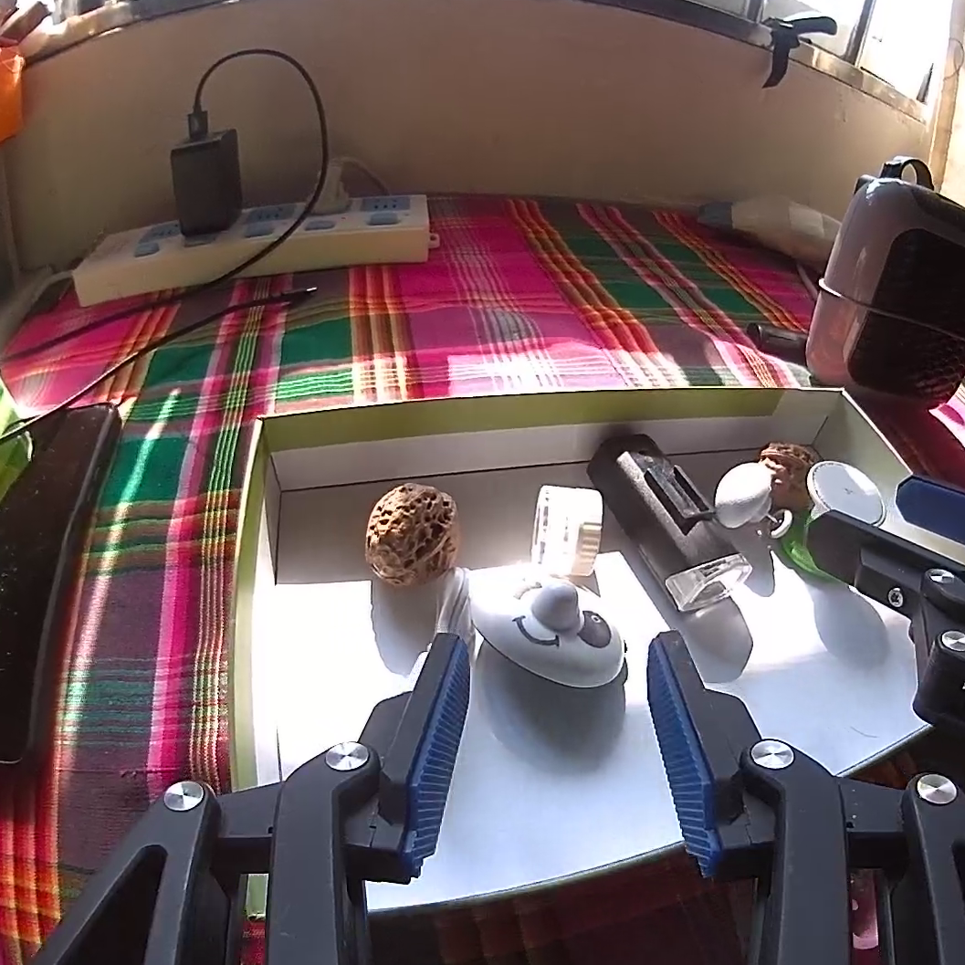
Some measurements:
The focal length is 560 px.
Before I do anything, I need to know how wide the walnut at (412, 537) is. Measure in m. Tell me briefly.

Best guess: 0.027 m.

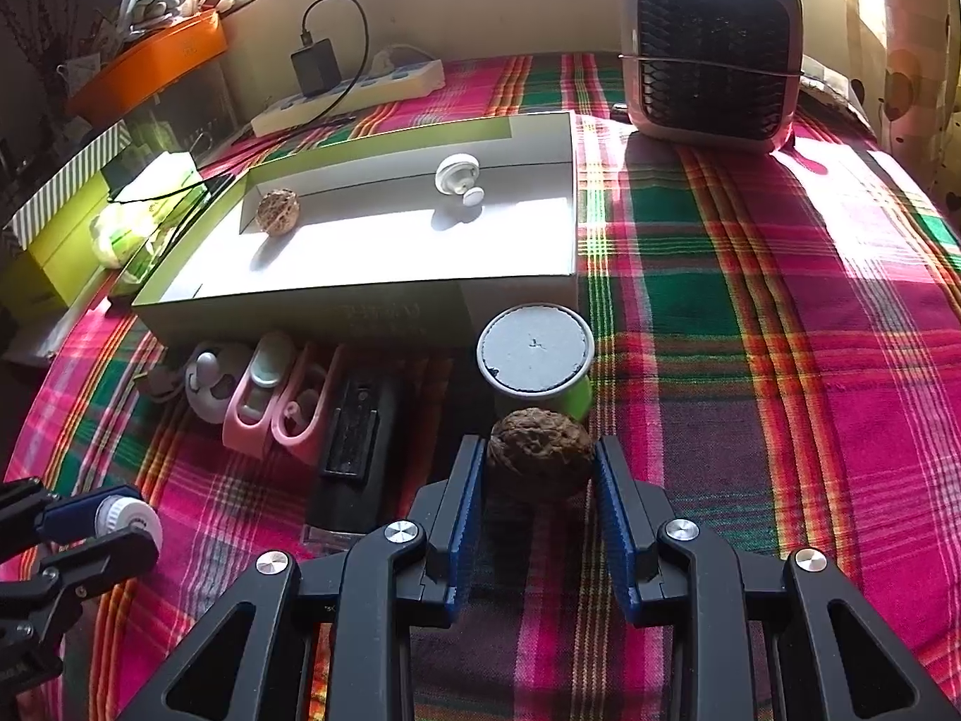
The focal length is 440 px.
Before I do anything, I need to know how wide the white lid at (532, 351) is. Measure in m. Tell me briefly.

Best guess: 0.033 m.

